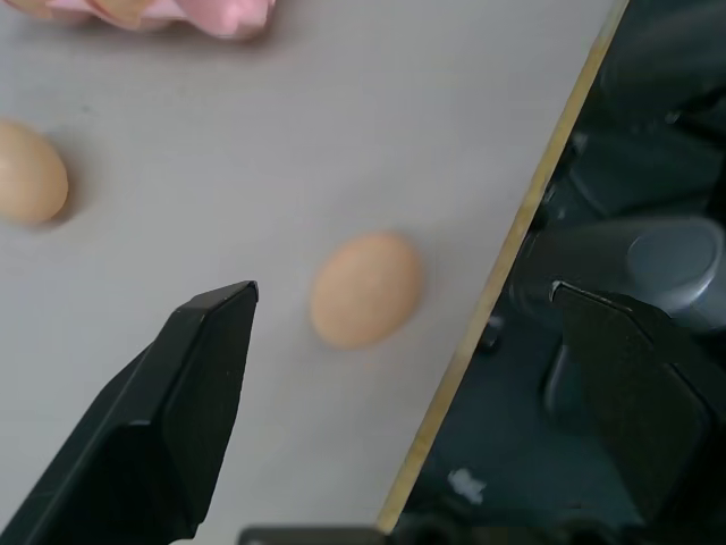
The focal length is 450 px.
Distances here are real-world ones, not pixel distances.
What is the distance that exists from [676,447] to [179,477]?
7.2 centimetres

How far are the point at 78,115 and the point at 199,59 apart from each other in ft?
0.201

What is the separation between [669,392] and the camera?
0.066 meters

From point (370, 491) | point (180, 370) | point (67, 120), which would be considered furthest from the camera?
point (67, 120)

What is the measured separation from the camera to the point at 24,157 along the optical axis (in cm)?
17.4

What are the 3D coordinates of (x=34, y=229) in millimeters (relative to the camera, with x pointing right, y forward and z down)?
(-145, 194, -20)

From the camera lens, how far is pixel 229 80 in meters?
0.206

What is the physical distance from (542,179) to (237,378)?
0.538 feet

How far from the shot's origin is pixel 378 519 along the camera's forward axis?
0.565 ft

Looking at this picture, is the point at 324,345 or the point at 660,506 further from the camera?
the point at 324,345

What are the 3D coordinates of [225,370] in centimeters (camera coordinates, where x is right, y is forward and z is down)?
(-2.5, 8.1, 1.7)

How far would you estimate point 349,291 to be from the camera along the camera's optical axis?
6.22 inches

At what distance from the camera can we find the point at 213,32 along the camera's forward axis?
197 mm

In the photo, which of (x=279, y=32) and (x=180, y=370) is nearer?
(x=180, y=370)

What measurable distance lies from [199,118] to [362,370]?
13.5 cm

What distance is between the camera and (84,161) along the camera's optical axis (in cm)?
20.0

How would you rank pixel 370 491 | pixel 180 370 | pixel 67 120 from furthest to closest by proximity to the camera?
1. pixel 67 120
2. pixel 370 491
3. pixel 180 370

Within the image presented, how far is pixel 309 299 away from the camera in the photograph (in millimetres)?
185

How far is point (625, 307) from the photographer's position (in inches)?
3.20

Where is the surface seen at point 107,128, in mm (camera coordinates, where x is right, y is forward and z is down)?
(-118, 203, -67)

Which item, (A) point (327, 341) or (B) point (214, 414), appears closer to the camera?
(B) point (214, 414)

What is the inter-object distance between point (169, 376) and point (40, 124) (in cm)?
20.4

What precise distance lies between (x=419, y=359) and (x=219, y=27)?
0.555 feet
